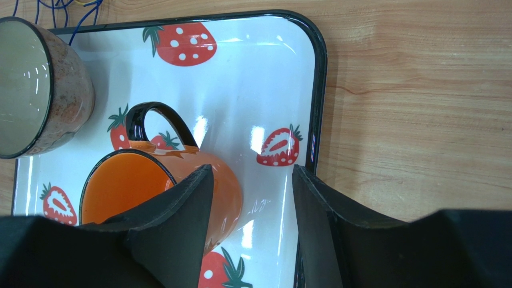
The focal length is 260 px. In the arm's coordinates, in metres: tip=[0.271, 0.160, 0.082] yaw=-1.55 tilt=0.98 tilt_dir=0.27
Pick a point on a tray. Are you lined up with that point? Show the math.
Tray: pixel (241, 82)
Spot straight below the gripper: (280, 168)
Gap right in the picture ≈ -0.033 m
Gap up in the picture ≈ 0.074 m
Picture right, in the arm's axes = (cos(yaw), sin(yaw)) = (cos(-1.55), sin(-1.55)) = (0.021, -1.000)
Picture up, in the arm's axes = (-sin(yaw), cos(yaw)) = (1.000, 0.021)
Move = gap right × picture right + gap up × picture up = -0.033 × (0.021, -1.000) + 0.074 × (1.000, 0.021) = (0.073, 0.035) m
New position = tip + move = (0.271, 0.160) + (0.073, 0.035) = (0.344, 0.195) m
Distance to move = √(0.073² + 0.035²) = 0.081 m
Lined up (within 0.02 m)? 0.081 ≥ 0.02, so no
